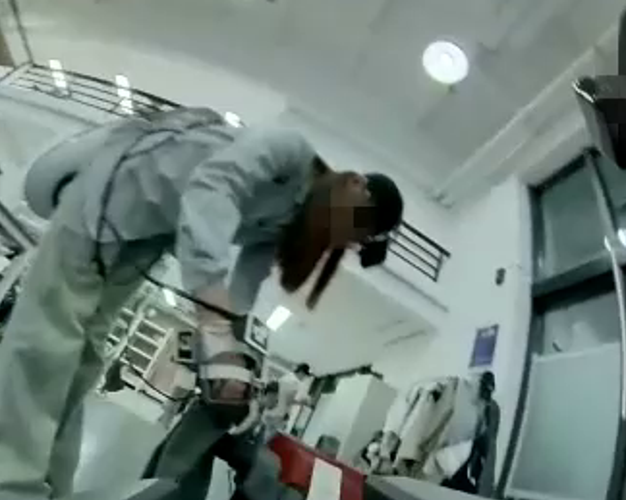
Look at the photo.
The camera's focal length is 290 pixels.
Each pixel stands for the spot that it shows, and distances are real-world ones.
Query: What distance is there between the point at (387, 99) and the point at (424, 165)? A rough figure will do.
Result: 1.3 meters
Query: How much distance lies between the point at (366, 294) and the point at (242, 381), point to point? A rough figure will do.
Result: 3.5 meters
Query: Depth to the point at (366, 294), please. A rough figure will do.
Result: 3.7 meters
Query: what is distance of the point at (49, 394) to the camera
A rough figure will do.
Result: 0.4 meters
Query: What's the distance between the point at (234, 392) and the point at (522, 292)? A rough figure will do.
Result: 3.4 meters
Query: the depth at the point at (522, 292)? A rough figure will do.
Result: 2.8 meters
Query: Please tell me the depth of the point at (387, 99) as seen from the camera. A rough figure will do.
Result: 5.2 meters
